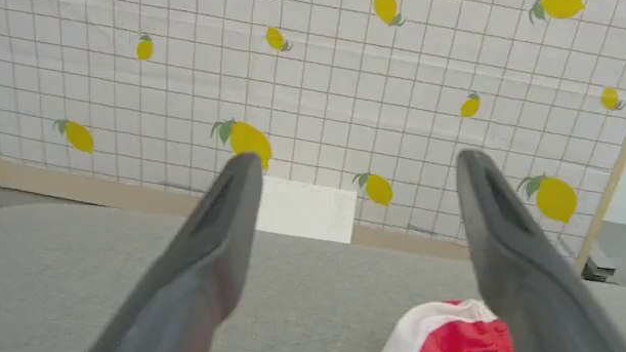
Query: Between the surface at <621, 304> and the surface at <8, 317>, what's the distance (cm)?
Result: About 47.8 centimeters, straight-line.
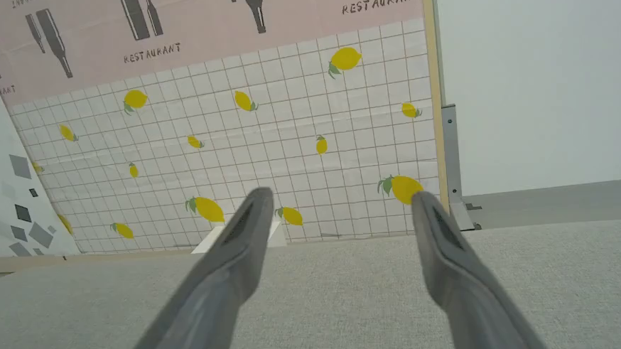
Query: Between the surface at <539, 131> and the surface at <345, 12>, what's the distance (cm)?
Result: About 62.0 centimeters, straight-line.
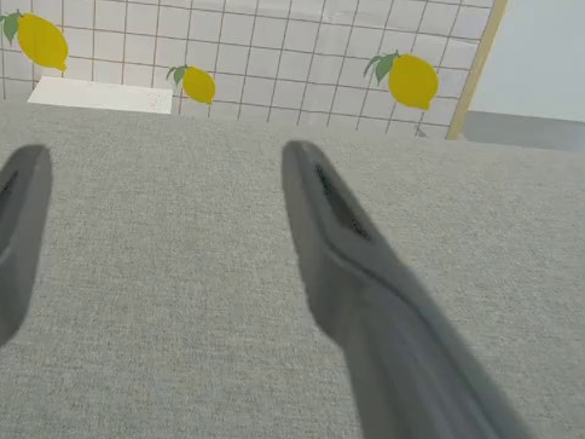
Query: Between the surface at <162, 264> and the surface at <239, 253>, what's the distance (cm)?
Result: About 4.1 centimeters, straight-line.
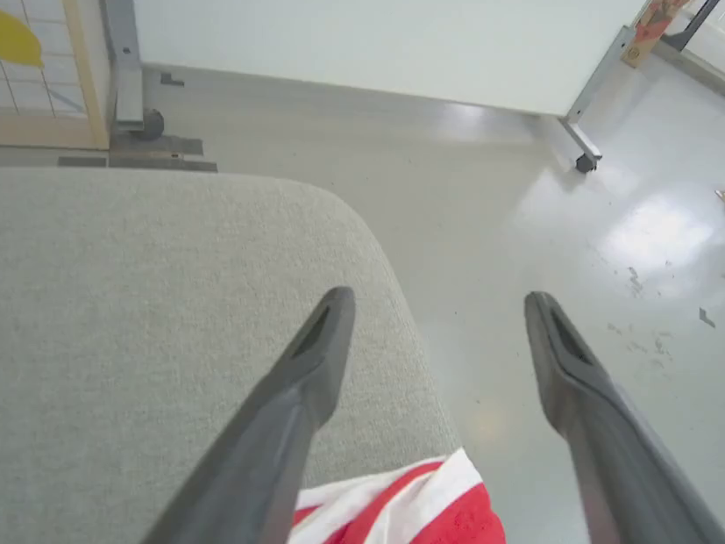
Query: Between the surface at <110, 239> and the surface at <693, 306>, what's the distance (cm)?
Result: About 116.7 centimeters, straight-line.
